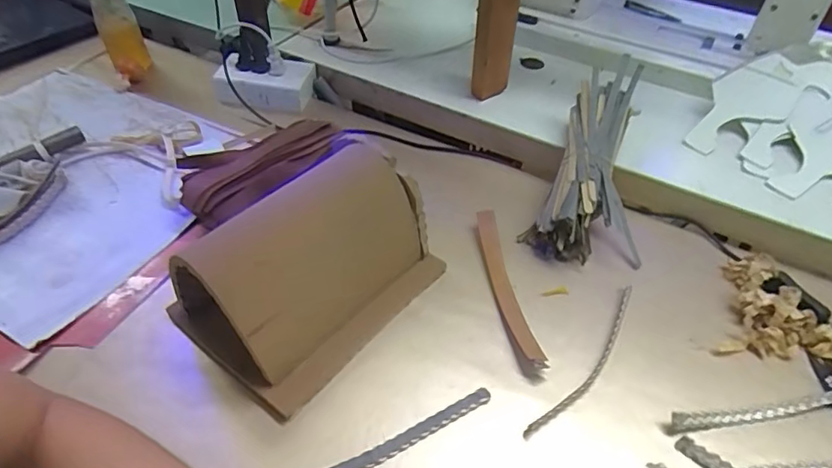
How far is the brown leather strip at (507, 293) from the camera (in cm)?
49.8
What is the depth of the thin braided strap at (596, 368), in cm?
45.4
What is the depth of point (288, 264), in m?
0.40
